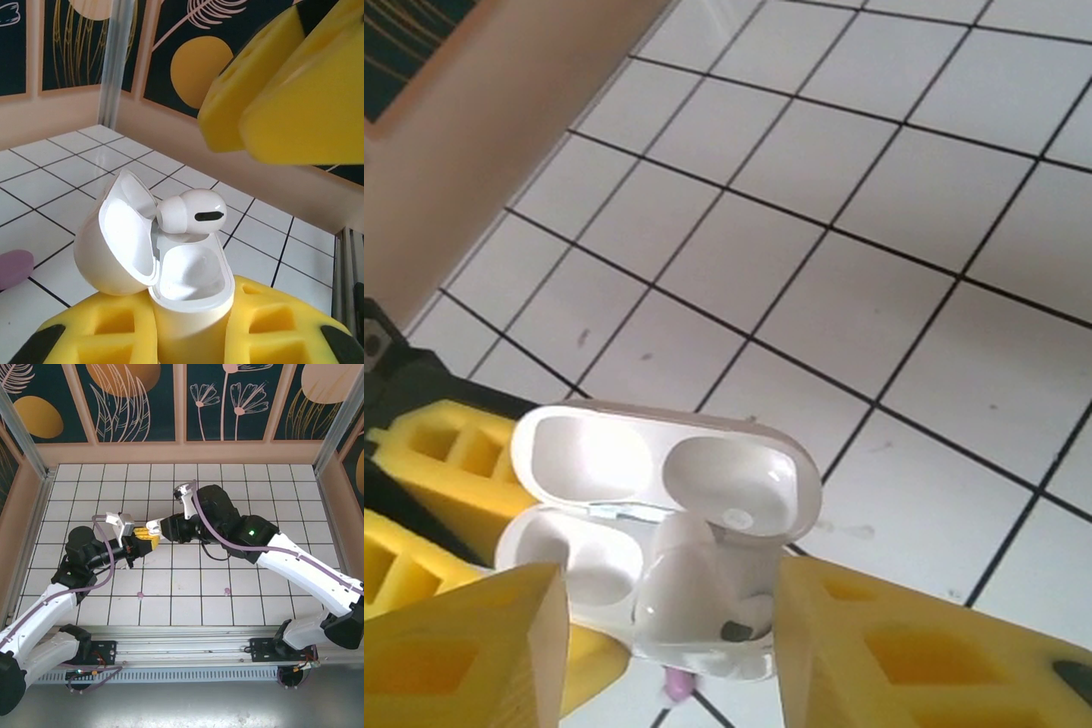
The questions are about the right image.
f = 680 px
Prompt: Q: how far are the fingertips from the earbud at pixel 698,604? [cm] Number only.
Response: 2.4

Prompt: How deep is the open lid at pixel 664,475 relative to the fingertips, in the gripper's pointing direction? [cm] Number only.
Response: 3.4

